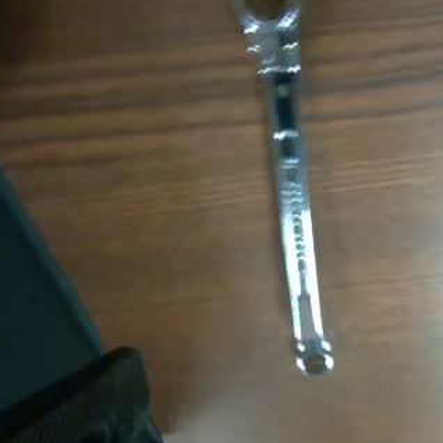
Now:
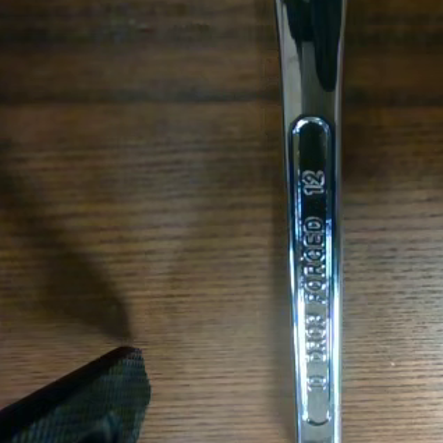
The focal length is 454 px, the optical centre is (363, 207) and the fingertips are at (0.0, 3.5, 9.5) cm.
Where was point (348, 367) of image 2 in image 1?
[321, 272]
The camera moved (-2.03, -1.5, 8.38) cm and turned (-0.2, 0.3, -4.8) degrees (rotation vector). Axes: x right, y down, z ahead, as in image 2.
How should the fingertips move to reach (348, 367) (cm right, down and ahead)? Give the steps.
In image 1: (321, 272)
Lens distortion: small
Without the rotation = (321, 272) rotated by (0.2, -0.3, 4.8) degrees = (313, 267)
Disparity in y = 267 - 367 = -100 px
Pixels from centre = 267 - 207 = 60 px
Depth = (focal length × move down - pixels from centre × move ahead) / disparity = (454 × (-1.5) - 60 × 8.38) / (-100) = (-681 - 502.8) / (-100) = -1183.8 / (-100) = 11.8 cm
Right of the camera = (x - centre x) × depth / focal length = (348 - 363) × 11.8 / 454 = -0.4 cm
Down from the camera = (y - centre y) × depth / focal length = (367 - 207) × 11.8 / 454 = 4.2 cm
Offset = (right, down, depth) - fingertips = (-0.4, 4.2, 11.8) - (0.0, 3.5, 9.5) = (-0.4, 0.7, 2.3) cm
Would closing now pinch that exact spot? no
